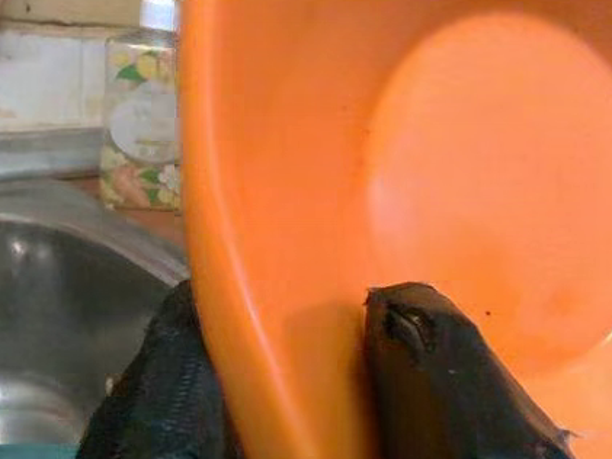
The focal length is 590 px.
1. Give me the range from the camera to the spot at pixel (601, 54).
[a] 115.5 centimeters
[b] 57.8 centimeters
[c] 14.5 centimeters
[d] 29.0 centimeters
[c]
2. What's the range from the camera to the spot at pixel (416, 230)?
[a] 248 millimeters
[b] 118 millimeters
[b]
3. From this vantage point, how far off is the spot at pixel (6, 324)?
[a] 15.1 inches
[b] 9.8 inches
[a]
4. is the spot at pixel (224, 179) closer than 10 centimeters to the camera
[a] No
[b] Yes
[b]
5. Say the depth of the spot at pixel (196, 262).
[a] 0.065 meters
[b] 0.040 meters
[a]
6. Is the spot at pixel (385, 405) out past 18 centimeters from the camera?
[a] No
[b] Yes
[a]
